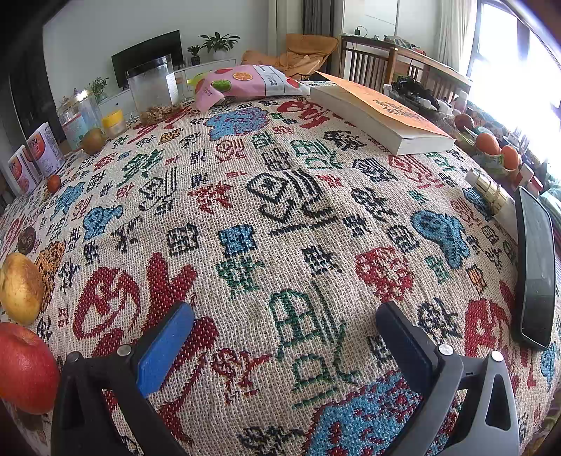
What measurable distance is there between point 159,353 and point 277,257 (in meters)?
0.084

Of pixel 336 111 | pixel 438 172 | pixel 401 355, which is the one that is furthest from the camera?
pixel 336 111

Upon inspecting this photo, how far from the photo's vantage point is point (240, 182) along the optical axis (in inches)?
5.99

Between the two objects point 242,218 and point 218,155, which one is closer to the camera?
point 242,218

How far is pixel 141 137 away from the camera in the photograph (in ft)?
0.830

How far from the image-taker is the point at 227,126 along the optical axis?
243mm

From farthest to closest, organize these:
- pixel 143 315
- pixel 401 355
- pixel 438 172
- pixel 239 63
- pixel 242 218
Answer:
1. pixel 239 63
2. pixel 438 172
3. pixel 242 218
4. pixel 143 315
5. pixel 401 355

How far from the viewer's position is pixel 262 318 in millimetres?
107

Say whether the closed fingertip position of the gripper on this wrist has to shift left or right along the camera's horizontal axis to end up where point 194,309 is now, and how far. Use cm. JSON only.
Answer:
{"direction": "left", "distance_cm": 5.2}

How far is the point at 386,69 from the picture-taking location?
1.125 metres

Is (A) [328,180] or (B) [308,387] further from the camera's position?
(A) [328,180]

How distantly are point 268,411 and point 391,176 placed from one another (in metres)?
0.204

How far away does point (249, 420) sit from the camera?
7.5cm

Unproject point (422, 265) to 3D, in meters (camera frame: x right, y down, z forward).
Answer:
(0.094, 0.016, 0.125)

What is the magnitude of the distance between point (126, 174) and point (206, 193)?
14.4 cm

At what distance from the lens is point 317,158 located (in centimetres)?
19.3

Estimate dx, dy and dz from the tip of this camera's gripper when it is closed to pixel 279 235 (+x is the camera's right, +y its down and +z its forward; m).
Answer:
(-0.004, -0.040, 0.011)

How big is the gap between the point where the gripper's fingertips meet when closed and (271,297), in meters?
0.017

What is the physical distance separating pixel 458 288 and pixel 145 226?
0.744ft

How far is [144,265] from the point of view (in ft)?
0.412

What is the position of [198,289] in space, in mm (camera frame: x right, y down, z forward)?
(-50, 28, 117)

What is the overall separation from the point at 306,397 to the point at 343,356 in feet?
0.091

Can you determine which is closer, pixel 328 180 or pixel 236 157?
pixel 328 180

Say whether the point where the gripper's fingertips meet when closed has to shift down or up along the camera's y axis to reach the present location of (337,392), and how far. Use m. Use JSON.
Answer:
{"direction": "down", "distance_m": 0.037}

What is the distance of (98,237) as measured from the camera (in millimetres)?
128

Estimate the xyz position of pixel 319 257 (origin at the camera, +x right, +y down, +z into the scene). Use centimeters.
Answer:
(2.2, 1.0, 13.0)

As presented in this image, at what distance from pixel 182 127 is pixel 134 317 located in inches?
10.39
